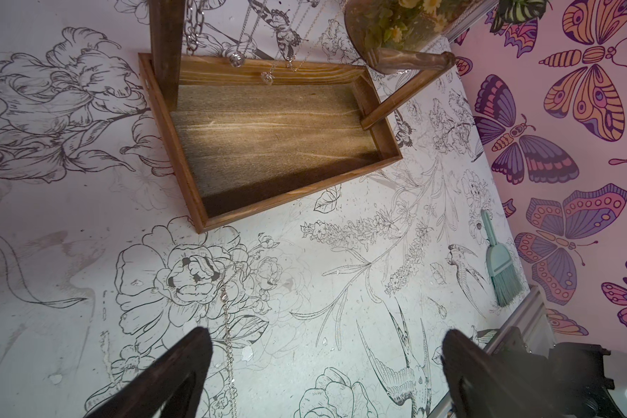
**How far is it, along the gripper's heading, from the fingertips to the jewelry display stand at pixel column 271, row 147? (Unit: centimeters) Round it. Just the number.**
23

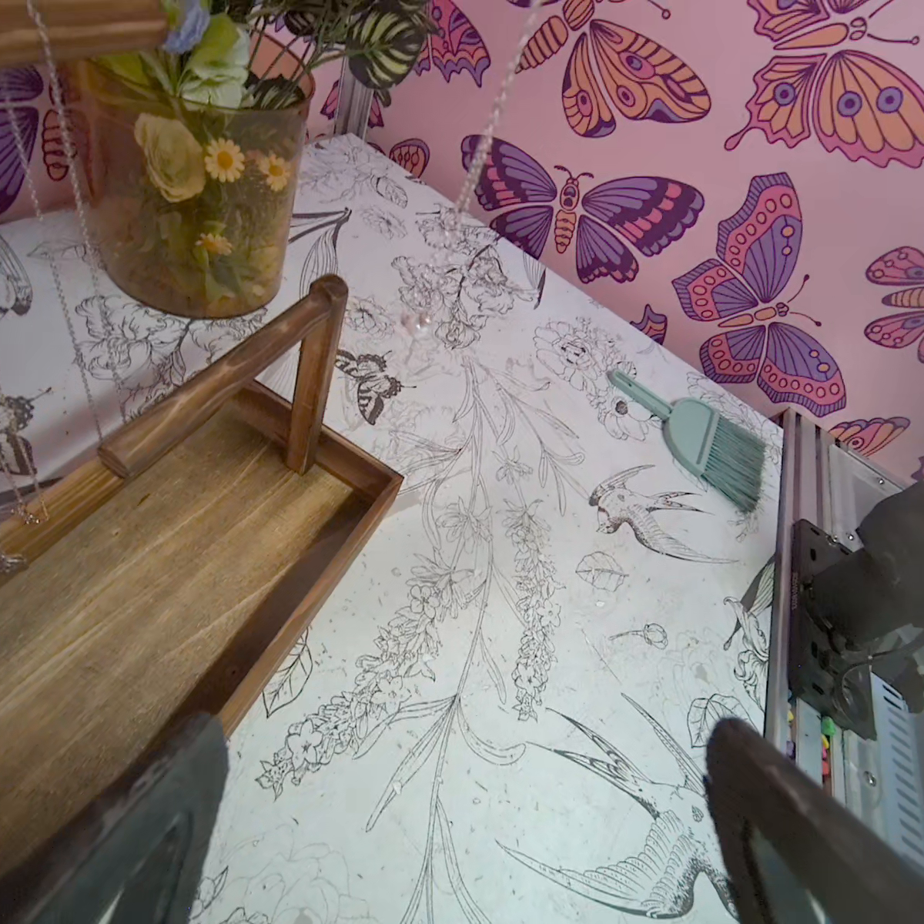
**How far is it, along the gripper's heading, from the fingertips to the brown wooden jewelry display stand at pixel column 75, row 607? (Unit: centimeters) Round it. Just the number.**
15

